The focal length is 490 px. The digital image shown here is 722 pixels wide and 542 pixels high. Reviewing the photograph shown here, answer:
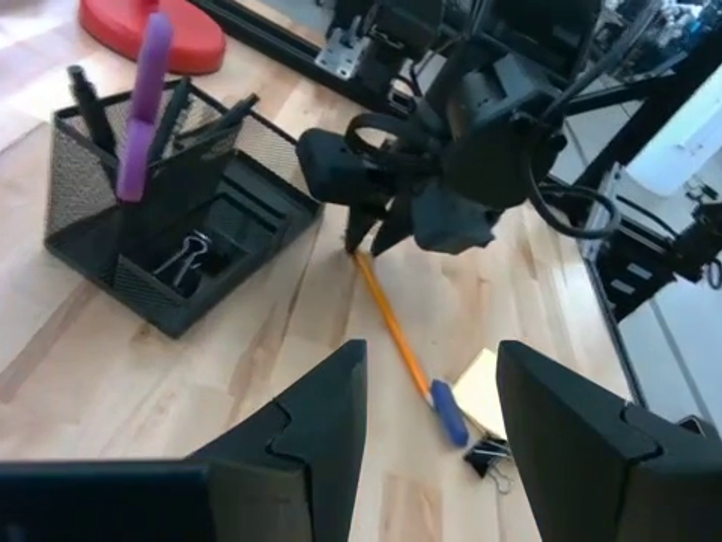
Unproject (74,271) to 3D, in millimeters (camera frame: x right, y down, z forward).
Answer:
(-179, 1, 315)

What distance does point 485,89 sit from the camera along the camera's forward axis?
0.911 feet

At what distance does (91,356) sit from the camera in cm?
28.4

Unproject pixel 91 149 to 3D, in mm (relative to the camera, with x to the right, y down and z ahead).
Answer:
(-140, -63, 262)

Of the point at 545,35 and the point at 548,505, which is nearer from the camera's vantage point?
the point at 548,505

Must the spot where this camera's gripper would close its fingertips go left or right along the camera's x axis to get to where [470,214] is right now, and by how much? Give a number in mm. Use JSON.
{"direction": "right", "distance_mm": 62}

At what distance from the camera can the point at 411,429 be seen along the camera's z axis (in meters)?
0.347

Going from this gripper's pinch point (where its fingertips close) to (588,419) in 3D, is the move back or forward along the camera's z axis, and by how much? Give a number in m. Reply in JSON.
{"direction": "back", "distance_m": 0.042}

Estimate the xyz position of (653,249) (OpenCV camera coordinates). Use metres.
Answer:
(0.493, -0.037, 0.788)

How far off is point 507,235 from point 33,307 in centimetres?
51.3

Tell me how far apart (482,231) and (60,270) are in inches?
10.99

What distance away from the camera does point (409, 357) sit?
1.283 feet

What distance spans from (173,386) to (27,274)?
0.362ft

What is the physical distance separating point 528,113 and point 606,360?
369mm

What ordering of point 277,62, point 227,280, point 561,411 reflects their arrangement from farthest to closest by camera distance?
1. point 277,62
2. point 227,280
3. point 561,411

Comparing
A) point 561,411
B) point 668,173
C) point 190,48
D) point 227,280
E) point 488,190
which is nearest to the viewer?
point 561,411

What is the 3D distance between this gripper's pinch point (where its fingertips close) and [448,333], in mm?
340

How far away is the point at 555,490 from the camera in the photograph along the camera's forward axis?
75 millimetres

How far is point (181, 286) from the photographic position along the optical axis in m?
0.328

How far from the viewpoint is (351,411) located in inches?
3.19

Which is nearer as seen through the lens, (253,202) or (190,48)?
(253,202)

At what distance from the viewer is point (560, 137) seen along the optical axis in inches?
10.62

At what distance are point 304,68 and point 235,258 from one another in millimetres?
406

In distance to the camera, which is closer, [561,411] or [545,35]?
[561,411]

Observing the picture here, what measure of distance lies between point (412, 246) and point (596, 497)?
0.454m

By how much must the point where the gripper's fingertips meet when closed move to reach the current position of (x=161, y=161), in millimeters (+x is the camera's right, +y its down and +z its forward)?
(-127, -81, 170)

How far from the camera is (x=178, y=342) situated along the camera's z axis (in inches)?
12.41
